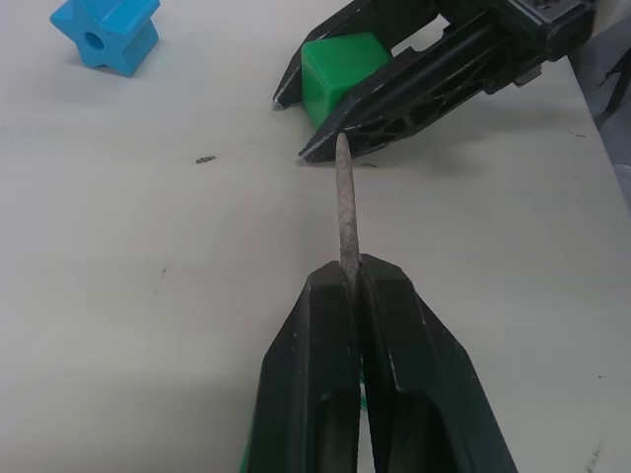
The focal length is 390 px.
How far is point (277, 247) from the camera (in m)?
0.129
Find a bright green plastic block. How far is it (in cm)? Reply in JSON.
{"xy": [336, 63], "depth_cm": 13.8}
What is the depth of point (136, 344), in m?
0.110
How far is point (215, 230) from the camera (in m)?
0.131
